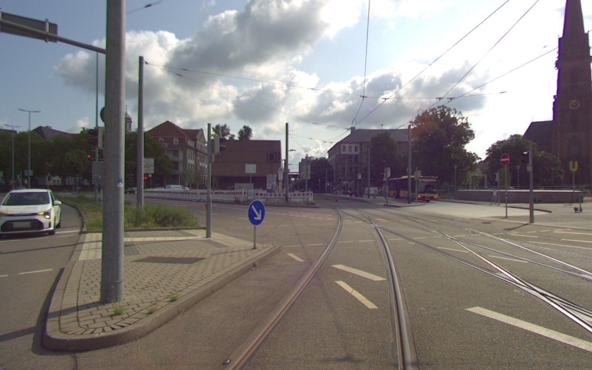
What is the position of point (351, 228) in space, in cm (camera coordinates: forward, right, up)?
(1541, 216, -163)

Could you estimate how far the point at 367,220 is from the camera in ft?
64.5

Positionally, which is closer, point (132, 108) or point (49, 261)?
point (49, 261)

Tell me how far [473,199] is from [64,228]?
49489 millimetres

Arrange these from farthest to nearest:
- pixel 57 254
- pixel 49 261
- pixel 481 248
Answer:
pixel 481 248, pixel 57 254, pixel 49 261

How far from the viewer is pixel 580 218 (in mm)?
21498

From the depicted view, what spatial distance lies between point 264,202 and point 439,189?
20.1 metres

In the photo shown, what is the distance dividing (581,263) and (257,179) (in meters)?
49.4

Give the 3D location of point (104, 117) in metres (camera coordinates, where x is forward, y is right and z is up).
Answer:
(31.00, -14.52, 5.04)

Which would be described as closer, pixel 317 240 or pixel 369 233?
pixel 317 240

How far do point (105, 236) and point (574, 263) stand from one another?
11988 millimetres

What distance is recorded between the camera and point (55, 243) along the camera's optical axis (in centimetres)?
1093

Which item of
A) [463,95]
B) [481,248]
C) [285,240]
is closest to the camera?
[481,248]

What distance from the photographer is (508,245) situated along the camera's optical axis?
10.5m

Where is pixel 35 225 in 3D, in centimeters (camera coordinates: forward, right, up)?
(1234, -776, -117)

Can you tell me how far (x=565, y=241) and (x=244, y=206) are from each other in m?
24.4

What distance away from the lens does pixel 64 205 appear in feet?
44.0

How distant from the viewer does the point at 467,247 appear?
399 inches

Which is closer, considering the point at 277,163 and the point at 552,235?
the point at 552,235

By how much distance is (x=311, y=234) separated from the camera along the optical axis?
13.6 metres

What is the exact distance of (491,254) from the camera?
9.02m

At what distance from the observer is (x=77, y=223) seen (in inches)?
655

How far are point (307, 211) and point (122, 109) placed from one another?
17.4m
